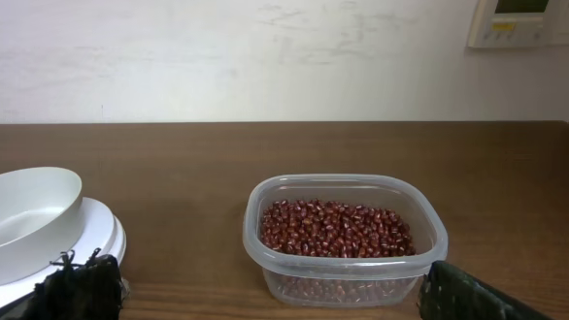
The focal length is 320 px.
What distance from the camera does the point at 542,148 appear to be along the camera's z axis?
0.526m

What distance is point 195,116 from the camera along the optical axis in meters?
0.621

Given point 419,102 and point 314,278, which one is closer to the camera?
point 314,278

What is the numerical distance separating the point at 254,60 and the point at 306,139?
170 millimetres

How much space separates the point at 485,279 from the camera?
11.82 inches

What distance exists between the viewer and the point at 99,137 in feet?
1.851

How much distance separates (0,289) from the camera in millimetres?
238

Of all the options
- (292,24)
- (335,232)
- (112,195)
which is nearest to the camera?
(335,232)

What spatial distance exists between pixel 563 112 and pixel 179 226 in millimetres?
720

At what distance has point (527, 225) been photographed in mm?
365

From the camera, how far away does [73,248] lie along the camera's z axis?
0.907ft

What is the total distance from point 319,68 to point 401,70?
5.77 inches

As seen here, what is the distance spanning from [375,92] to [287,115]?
17.0 cm

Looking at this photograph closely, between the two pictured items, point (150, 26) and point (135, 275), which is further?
point (150, 26)

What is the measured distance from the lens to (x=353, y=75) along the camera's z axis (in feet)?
1.889

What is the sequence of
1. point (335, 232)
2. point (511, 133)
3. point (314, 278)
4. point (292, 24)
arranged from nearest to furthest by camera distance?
point (314, 278), point (335, 232), point (292, 24), point (511, 133)

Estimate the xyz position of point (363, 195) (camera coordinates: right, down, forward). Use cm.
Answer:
(7.9, 3.6, 31.9)

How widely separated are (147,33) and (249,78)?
0.193 metres

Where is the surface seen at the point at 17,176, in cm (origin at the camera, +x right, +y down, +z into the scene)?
(-26.2, 1.6, 30.0)

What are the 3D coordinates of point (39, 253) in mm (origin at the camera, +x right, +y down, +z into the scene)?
(-195, 75, 243)

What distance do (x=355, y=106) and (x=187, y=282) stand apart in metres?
0.444

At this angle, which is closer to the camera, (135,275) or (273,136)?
(135,275)

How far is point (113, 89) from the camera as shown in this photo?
0.592 m
